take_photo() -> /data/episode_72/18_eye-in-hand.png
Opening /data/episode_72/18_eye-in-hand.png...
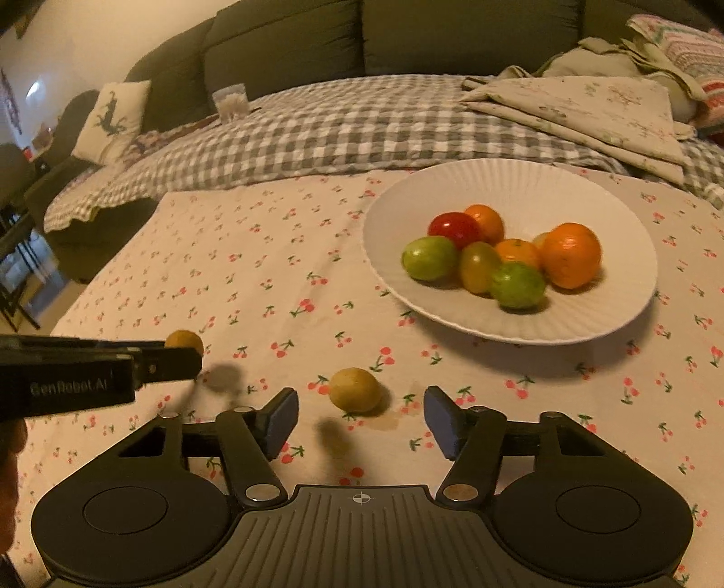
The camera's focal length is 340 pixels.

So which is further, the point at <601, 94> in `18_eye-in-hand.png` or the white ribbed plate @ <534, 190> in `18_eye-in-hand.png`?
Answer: Farther: the point at <601, 94> in `18_eye-in-hand.png`
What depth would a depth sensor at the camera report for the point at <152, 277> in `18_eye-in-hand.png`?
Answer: Close to 0.339 meters.
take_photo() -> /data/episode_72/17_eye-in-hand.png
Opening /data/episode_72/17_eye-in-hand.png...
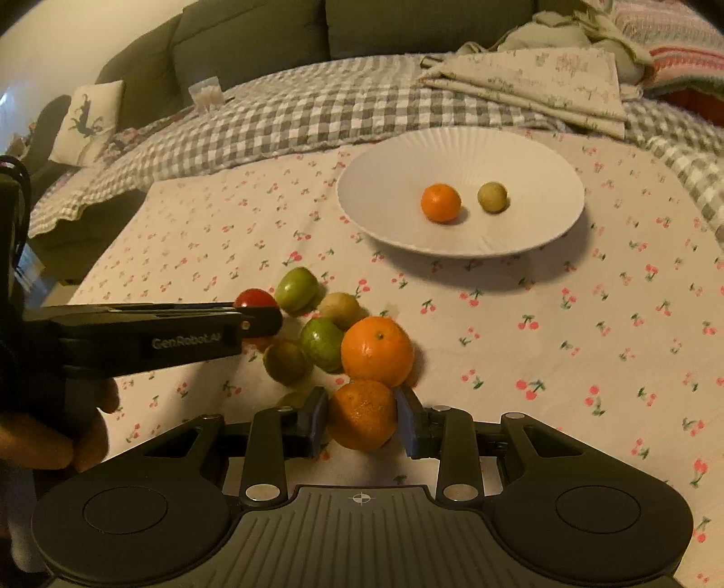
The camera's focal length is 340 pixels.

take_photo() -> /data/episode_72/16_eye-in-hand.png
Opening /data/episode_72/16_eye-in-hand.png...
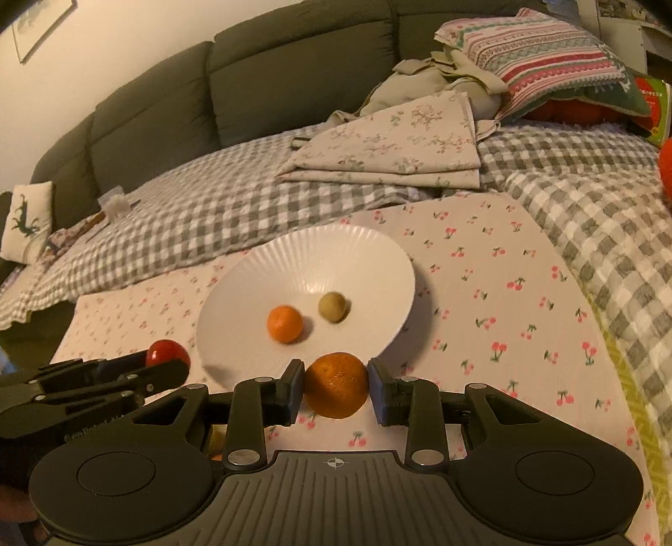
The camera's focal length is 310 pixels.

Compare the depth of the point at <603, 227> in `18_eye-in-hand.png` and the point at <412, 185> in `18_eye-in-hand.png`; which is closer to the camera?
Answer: The point at <603, 227> in `18_eye-in-hand.png` sits closer.
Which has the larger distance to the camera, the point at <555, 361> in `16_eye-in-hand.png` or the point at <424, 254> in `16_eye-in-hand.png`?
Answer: The point at <424, 254> in `16_eye-in-hand.png` is further.
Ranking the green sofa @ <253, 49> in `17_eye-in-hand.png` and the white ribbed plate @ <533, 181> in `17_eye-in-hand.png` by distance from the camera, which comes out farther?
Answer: The green sofa is more distant.
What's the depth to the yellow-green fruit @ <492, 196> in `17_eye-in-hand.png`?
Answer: The yellow-green fruit @ <492, 196> in `17_eye-in-hand.png` sits about 0.261 meters away.
